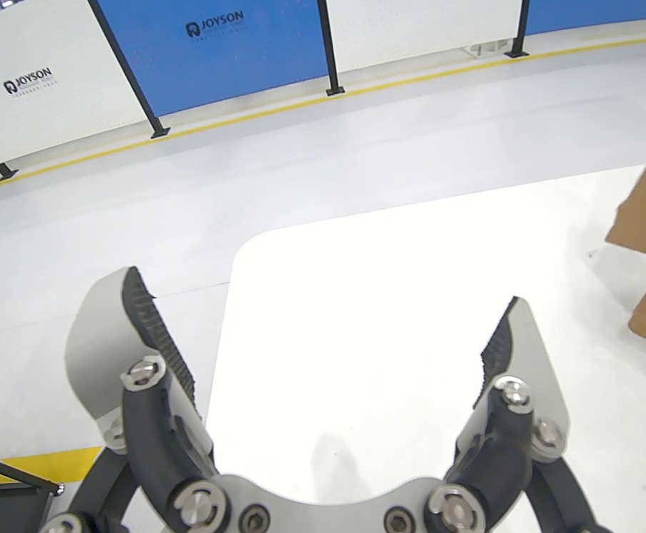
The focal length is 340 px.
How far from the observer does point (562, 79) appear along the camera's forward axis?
6.946 feet

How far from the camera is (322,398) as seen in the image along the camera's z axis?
284 mm

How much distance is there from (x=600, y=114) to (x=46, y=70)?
337.5 centimetres

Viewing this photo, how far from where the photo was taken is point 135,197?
1973 millimetres

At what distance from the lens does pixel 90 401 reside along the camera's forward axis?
0.277ft

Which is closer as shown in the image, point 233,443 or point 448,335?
point 233,443

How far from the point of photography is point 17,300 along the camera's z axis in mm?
1513

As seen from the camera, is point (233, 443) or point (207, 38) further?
point (207, 38)

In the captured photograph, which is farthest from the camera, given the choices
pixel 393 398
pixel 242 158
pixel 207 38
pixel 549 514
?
pixel 207 38

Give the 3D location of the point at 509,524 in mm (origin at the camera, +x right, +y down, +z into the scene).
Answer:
(118, 163, 199)

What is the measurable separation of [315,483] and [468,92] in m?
2.49

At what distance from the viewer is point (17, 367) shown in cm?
122.9

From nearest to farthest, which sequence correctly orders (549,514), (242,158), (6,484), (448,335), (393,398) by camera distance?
(549,514), (393,398), (448,335), (6,484), (242,158)

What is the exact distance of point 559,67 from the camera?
7.325ft

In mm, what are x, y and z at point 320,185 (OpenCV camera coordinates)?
(-14, -401, 1729)

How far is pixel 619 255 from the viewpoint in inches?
12.98

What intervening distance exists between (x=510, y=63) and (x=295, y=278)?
9.279ft

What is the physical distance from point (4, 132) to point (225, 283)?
2.42 m

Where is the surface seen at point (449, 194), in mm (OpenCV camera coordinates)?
(557, -317, 1513)

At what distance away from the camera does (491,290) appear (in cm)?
32.9

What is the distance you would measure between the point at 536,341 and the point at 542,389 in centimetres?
1.6

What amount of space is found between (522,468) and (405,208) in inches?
15.30

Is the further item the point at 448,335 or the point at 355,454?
the point at 448,335
